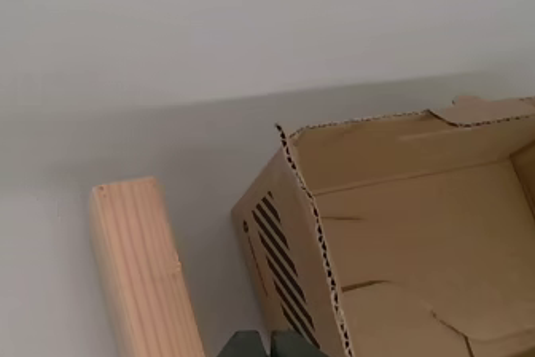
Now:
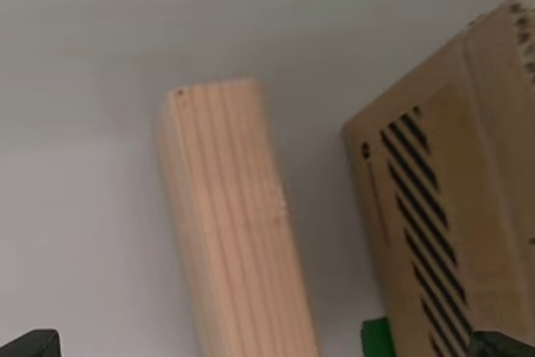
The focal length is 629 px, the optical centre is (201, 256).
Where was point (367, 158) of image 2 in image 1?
[246, 232]
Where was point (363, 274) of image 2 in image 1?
[253, 321]
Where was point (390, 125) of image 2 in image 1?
[257, 206]
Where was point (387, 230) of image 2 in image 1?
[265, 284]
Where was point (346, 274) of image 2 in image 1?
[239, 322]
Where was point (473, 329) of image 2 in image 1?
[318, 345]
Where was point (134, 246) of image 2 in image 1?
[73, 306]
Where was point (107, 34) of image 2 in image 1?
[49, 149]
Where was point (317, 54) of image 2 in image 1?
[209, 159]
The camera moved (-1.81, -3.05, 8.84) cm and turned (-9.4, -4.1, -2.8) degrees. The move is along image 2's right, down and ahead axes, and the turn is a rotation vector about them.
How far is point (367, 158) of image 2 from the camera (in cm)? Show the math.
In image 1: (246, 232)
Lens distortion: small
With the camera's turn undone = (246, 232) rotated by (9.4, 4.1, 2.8) degrees = (297, 130)
Parallax in x = 297 - 367 = -70 px
Pixels from centre = 297 - 201 = 96 px
Depth = (focal length * move right - pixels from centre * move ahead) / parallax = (629 * (-1.81) - 96 * 8.84) / (-70) = (-1138.49 - 848.64) / (-70) = -1987.13 / (-70) = 28.4 cm
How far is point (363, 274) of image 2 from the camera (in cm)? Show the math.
In image 1: (253, 321)
Lens distortion: small
With the camera's turn undone = (253, 321) rotated by (9.4, 4.1, 2.8) degrees = (298, 221)
Parallax in x = 298 - 363 = -65 px
Pixels from centre = 298 - 201 = 97 px
Depth = (focal length * move right - pixels from centre * move ahead) / parallax = (629 * (-1.81) - 97 * 8.84) / (-65) = (-1138.49 - 857.48) / (-65) = -1995.97 / (-65) = 30.7 cm
